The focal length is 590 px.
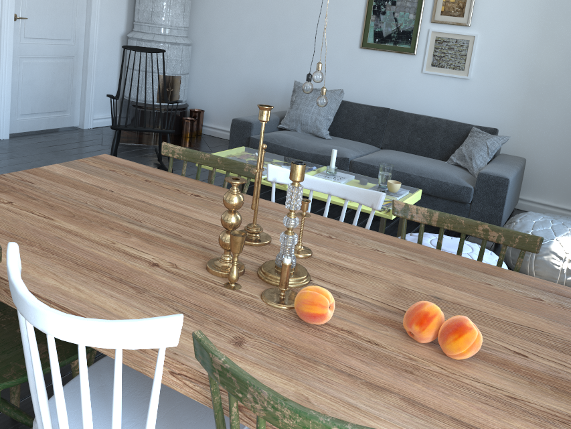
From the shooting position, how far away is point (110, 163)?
7.79 feet

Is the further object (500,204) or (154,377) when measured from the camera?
(500,204)

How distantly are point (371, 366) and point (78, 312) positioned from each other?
24.0 inches

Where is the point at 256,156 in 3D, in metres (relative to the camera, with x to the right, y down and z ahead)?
(-0.58, -1.17, 11.94)

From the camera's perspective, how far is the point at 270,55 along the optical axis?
6.17 metres

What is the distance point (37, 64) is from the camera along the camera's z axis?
5529 mm

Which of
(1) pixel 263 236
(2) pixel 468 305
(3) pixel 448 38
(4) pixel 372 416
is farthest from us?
(3) pixel 448 38

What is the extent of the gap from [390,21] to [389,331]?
4670mm

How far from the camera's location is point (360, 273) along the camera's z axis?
1.67 metres

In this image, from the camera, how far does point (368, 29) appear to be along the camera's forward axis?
5.59 metres

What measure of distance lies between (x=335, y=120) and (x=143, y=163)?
71.5 inches

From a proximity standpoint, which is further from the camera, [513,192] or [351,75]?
[351,75]

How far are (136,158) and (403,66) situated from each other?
8.69ft

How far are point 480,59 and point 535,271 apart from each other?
232cm

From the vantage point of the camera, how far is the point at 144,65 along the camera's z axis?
6152 mm

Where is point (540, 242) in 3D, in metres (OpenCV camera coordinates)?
(0.76, 0.08, 1.80)

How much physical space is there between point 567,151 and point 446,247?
2733 mm

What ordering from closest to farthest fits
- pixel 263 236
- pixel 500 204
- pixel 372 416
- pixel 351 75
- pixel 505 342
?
pixel 372 416 < pixel 505 342 < pixel 263 236 < pixel 500 204 < pixel 351 75

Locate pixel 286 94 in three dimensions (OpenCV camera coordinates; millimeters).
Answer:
(9, -1274, 6175)

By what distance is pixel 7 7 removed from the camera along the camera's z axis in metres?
4.97

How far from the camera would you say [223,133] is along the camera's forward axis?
6.63 m

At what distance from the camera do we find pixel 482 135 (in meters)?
4.75

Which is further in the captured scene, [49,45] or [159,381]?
[49,45]
